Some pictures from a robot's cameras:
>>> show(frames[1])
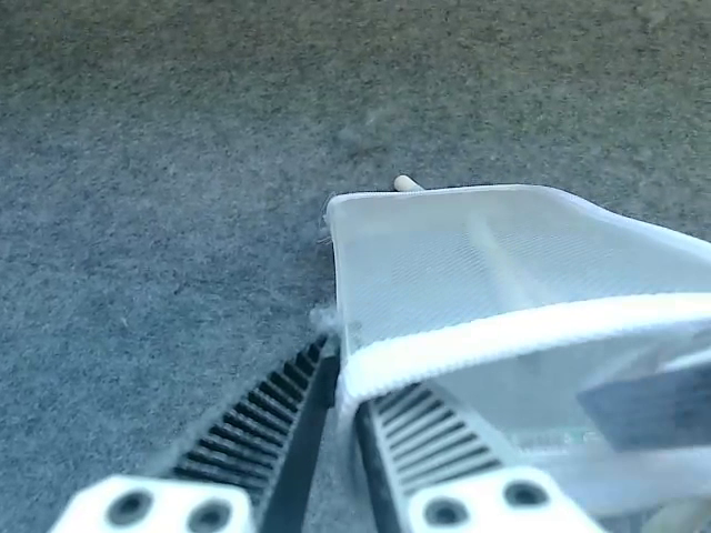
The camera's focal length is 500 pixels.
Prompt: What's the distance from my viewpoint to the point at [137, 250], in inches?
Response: From the viewpoint of this photo, the point at [137, 250] is 12.4 in away.

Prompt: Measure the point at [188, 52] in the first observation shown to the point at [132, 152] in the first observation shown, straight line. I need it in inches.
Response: Going straight from the point at [188, 52] in the first observation shown to the point at [132, 152] in the first observation shown covers 3.9 in.

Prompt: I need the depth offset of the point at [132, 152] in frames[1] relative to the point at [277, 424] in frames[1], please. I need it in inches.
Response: The camera's distance to the point at [132, 152] in frames[1] is greater than its distance to the point at [277, 424] in frames[1] by 10.0 in.

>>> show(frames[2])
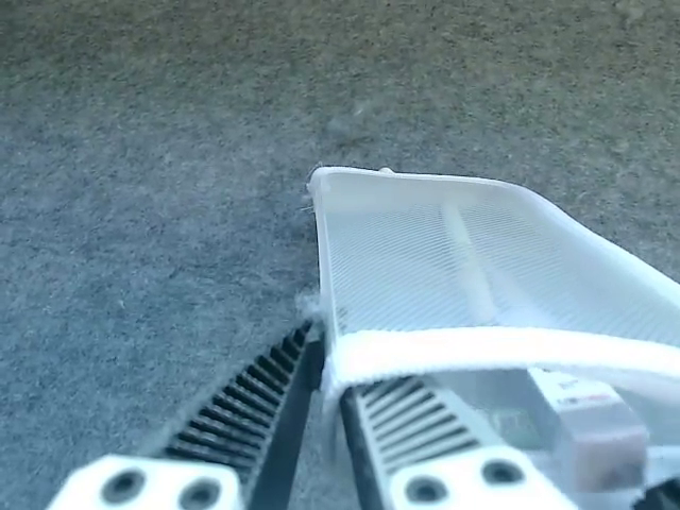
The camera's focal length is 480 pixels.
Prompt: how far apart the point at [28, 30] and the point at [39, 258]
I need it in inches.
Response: The Euclidean distance from the point at [28, 30] to the point at [39, 258] measures 9.1 in.

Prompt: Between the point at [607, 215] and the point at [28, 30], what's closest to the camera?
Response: When the point at [607, 215] and the point at [28, 30] are compared by distance to the camera, the closer is the point at [607, 215].

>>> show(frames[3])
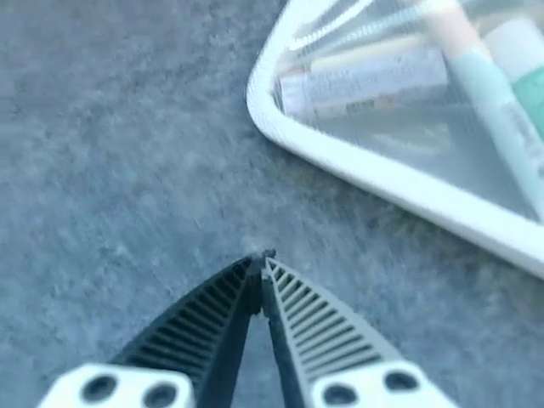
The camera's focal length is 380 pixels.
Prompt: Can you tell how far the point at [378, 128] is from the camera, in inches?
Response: The point at [378, 128] lies at roughly 6.1 in from the camera.

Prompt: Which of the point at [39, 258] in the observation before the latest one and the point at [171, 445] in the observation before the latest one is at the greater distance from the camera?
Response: Between the point at [39, 258] in the observation before the latest one and the point at [171, 445] in the observation before the latest one, the more distant from the lens is the point at [39, 258] in the observation before the latest one.

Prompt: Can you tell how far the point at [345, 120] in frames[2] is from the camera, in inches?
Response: The distance between the lens and the point at [345, 120] in frames[2] is 13.6 in.

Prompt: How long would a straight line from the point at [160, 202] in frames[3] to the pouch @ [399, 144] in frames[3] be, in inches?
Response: Going straight from the point at [160, 202] in frames[3] to the pouch @ [399, 144] in frames[3] covers 4.1 in.

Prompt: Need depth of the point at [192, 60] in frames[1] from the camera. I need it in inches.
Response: The point at [192, 60] in frames[1] lies at roughly 15.3 in from the camera.

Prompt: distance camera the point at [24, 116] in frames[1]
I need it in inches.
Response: Measured from the camera, the point at [24, 116] in frames[1] is 14.7 in away.

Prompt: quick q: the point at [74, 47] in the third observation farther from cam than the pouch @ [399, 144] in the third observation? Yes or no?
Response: Yes.

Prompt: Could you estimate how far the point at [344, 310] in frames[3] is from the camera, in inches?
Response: Along the camera's viewing axis, the point at [344, 310] in frames[3] is 4.0 in out.

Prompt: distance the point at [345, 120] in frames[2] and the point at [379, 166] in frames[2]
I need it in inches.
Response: The straight-line distance between the point at [345, 120] in frames[2] and the point at [379, 166] in frames[2] is 1.9 in.

